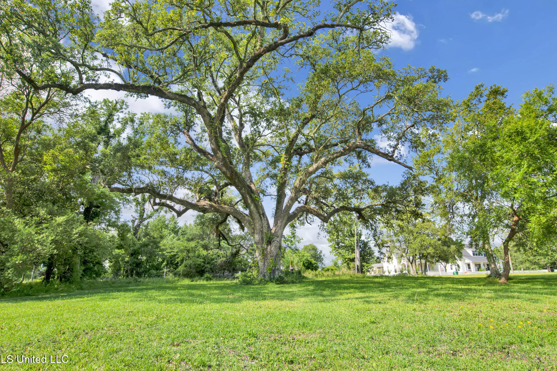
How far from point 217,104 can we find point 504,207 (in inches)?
673

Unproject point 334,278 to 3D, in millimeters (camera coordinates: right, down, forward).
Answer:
(4018, 6659, 19493)

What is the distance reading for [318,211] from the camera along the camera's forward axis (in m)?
17.9

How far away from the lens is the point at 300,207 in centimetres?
1768

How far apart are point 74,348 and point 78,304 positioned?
4.88m

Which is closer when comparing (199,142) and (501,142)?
(501,142)

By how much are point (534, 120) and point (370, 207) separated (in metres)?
9.17

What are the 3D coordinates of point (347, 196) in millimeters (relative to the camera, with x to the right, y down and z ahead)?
(4623, 755, 18195)

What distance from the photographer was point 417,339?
440 centimetres

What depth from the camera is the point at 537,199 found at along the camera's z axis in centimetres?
1168

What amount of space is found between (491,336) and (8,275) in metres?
15.0

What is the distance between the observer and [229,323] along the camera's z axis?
5.39 m

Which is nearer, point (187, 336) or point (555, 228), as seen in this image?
point (187, 336)

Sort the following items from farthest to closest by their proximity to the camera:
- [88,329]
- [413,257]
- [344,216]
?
[413,257] > [344,216] > [88,329]

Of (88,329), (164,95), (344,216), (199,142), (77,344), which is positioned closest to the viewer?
(77,344)

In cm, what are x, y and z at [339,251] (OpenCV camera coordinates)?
(870, 934, 3875)

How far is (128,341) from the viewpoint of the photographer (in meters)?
4.13

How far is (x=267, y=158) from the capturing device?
757 inches

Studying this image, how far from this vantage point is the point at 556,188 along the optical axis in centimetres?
1150

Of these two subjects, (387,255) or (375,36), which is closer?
(375,36)

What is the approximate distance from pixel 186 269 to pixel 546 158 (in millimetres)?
25259

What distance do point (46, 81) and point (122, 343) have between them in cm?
1266

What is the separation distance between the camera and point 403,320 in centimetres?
564
